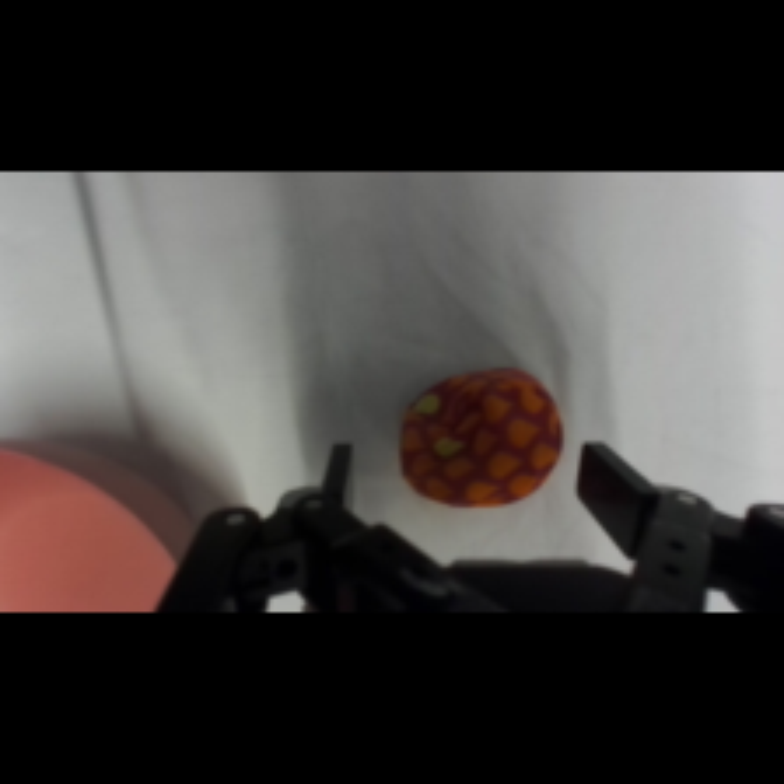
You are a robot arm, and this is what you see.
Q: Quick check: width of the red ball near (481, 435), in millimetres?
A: Roughly 64 millimetres.
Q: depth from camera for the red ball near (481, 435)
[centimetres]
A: Estimated at 16.2 centimetres.
